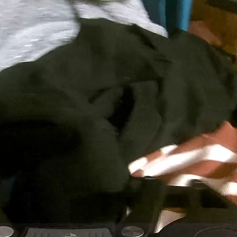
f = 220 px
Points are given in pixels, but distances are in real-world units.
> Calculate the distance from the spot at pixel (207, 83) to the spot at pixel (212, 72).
Approximately 32 mm
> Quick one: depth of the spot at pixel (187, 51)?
Approximately 252 mm
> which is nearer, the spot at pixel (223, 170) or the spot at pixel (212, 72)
The spot at pixel (223, 170)
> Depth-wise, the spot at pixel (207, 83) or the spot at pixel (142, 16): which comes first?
The spot at pixel (207, 83)
